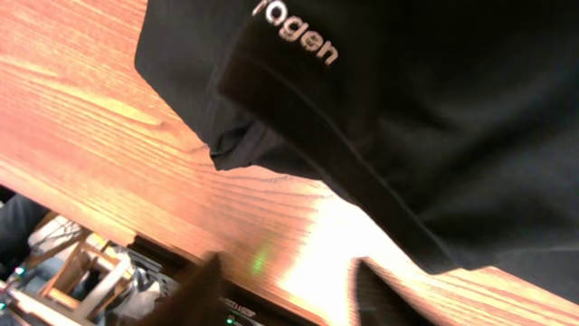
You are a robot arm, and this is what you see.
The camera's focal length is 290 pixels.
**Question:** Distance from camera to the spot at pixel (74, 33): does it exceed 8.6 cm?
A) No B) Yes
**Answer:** B)

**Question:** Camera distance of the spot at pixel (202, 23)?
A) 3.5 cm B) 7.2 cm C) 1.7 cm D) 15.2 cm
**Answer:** D)

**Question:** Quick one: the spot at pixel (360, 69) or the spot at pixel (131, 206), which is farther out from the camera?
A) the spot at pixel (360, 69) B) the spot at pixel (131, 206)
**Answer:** B)

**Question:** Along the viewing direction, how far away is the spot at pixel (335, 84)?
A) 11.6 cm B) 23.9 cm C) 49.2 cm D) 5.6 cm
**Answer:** A)

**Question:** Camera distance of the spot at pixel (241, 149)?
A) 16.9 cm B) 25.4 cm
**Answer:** A)

